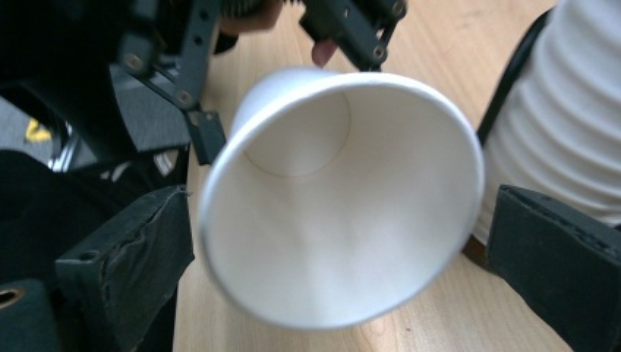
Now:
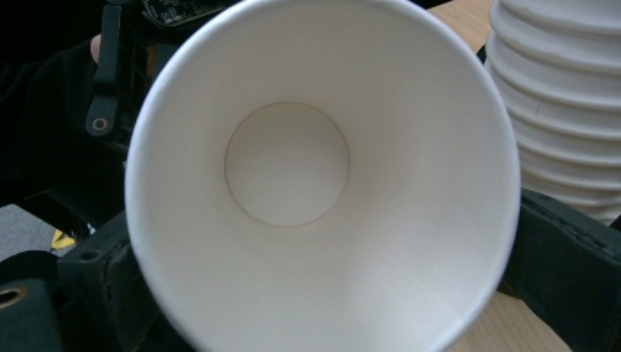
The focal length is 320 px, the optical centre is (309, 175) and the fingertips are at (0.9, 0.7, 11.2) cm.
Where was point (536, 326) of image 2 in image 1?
[502, 300]
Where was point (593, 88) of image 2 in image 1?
out of view
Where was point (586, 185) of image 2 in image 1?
[597, 188]
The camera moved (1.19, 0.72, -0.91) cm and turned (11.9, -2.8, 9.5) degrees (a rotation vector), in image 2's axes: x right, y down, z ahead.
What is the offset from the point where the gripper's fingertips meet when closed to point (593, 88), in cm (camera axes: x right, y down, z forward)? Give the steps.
Match in image 1: out of view, so can't triangulate
Estimated depth ≈ 10.2 cm
Right of the camera = (x - centre x) × depth / focal length = (593 - 309) × 10.2 / 320 = 9.1 cm
Down from the camera = (y - centre y) × depth / focal length = (88 - 175) × 10.2 / 320 = -2.8 cm
From the fingertips = (right, down, depth) - fingertips = (9.1, -2.8, 10.2) - (0.9, 0.7, 11.2) = (8.2, -3.5, -1.0) cm
Between the fingers? no
